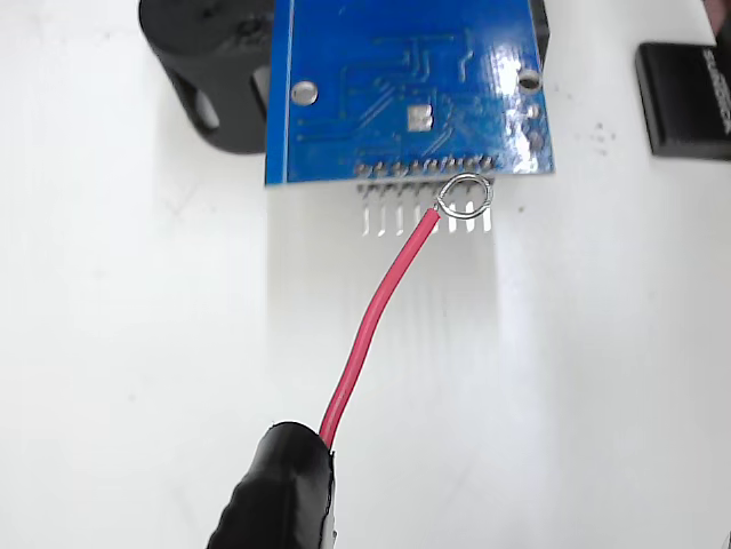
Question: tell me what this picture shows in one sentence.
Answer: a red wire with a bare metal tip sticks out of a black tool near a blue circuit board, with some black objects around it on a white surface.

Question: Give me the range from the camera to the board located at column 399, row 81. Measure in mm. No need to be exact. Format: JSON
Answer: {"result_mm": 242}

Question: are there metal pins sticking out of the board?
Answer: yes, a row of them

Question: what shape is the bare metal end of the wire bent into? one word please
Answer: loop

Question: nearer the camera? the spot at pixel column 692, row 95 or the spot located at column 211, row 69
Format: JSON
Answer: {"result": "spot located at column 211, row 69"}

